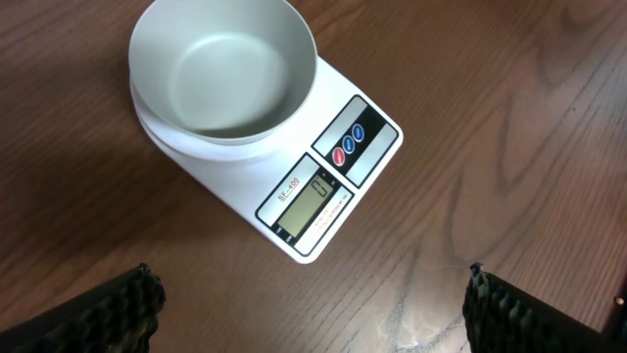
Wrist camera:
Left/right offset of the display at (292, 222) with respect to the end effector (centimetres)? 1.9 cm left
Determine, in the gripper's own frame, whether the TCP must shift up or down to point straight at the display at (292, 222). down
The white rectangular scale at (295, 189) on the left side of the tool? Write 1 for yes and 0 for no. 1
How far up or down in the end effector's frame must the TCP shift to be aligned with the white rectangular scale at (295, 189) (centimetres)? 5.2 cm down
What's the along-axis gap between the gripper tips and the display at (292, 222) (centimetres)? about 14.3 cm
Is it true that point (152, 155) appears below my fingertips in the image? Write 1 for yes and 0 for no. 0
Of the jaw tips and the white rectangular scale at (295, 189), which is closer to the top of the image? the white rectangular scale at (295, 189)
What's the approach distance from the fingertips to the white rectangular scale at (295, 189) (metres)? about 0.159 m
